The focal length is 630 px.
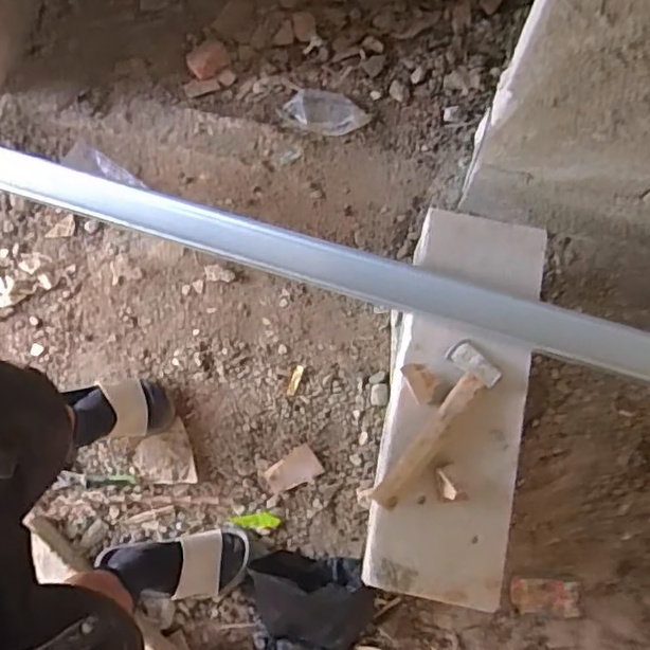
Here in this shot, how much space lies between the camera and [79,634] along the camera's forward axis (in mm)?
483

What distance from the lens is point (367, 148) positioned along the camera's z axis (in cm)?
129.2

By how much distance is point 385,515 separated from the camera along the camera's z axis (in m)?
0.920

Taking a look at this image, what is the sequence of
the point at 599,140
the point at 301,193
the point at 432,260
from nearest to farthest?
the point at 599,140, the point at 432,260, the point at 301,193

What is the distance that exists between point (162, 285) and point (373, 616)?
2.401ft

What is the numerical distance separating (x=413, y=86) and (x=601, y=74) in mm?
610

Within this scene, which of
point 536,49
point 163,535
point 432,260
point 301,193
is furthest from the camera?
point 301,193

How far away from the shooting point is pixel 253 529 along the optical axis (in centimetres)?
113.6

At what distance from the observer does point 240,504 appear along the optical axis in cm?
115.0

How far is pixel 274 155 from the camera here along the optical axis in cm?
129.2

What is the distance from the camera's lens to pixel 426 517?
92.0cm

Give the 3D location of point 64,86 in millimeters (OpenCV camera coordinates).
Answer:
(-554, -507, 1330)

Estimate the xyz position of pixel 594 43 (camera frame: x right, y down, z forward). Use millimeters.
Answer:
(316, -330, 735)

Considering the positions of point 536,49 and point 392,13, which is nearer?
point 536,49

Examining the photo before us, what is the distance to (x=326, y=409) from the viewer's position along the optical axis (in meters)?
1.183

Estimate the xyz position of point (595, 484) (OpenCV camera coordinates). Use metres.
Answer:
(0.490, 0.289, 1.135)

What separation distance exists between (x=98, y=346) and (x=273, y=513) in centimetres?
47.4

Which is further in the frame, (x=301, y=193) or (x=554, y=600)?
(x=301, y=193)

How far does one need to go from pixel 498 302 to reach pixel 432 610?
1.827 ft

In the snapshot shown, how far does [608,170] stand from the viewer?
97.2 centimetres

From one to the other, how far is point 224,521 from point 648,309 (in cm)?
88.6

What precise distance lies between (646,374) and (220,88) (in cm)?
100.4

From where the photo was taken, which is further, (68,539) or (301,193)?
(301,193)
